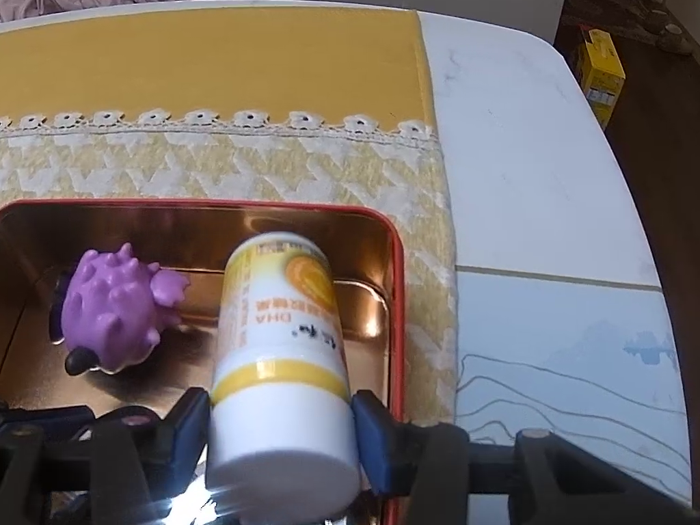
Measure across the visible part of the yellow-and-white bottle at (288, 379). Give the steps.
True size ≈ 3.6 cm
Edges: (214, 379), (347, 379)
Size in the image = 347 − 214 = 133 px
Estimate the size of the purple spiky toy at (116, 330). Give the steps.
True size ≈ 4.8 cm
Edges: (108, 372), (133, 256)
Size in the image = √((133 − 108)² + (372 − 256)²) = 119 px
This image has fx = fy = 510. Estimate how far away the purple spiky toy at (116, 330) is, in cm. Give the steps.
Depth = focal length × true size ÷ size in the image = 510 × 4.8 ÷ 119 = 20.6 cm
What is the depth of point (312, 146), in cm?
30.1
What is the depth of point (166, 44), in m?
0.385
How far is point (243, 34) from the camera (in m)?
0.383
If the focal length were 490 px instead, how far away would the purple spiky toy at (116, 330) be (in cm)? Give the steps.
Depth = focal length × true size ÷ size in the image = 490 × 4.8 ÷ 119 = 19.8 cm
